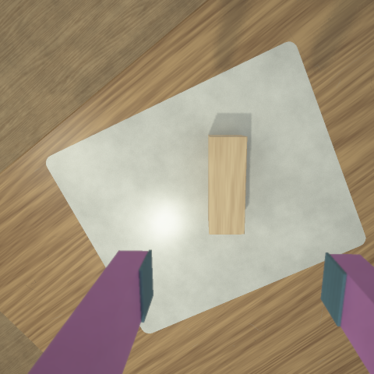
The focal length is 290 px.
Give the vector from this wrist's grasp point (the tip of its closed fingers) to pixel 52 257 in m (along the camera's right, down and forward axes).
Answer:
(-0.183, 0.052, 0.254)

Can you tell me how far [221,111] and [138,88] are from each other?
93 mm

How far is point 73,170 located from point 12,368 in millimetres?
1423

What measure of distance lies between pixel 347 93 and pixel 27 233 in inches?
15.75

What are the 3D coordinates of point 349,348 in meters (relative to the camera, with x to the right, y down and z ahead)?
(0.217, 0.216, 0.372)

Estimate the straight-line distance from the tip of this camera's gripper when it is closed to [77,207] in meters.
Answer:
0.281

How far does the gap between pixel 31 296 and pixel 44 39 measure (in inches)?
37.88

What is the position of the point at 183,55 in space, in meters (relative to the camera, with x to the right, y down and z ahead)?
(-0.003, -0.139, 0.307)

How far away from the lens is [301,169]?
0.325 meters

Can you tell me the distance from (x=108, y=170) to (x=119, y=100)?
0.080 m

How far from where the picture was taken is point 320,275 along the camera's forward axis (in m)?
0.352

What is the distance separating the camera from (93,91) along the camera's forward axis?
1.057 meters

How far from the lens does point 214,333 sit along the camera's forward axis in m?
0.376

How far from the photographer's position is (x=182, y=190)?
13.29 inches

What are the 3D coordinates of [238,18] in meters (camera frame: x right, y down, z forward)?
(0.054, -0.174, 0.296)

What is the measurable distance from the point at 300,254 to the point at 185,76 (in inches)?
9.77

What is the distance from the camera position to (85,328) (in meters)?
0.069

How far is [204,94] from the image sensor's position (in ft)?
1.030

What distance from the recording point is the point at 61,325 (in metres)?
0.384

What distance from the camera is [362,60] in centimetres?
29.7
